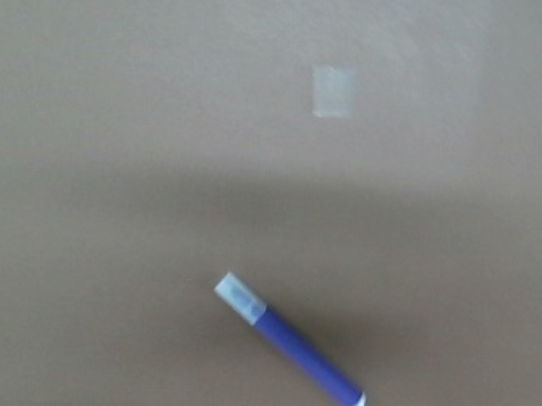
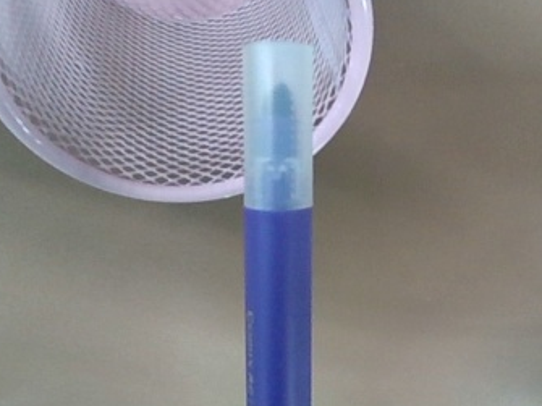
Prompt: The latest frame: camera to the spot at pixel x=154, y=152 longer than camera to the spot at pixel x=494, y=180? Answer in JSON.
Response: {"value": false}

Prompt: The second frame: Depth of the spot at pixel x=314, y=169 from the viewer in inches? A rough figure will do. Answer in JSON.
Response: {"value_in": 12}

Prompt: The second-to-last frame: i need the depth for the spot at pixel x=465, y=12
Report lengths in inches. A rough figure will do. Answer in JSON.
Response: {"value_in": 15}

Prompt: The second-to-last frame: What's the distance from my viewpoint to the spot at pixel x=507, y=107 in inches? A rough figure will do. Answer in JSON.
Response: {"value_in": 15}

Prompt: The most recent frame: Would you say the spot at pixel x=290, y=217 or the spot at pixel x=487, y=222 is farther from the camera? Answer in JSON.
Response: {"value": "spot at pixel x=487, y=222"}

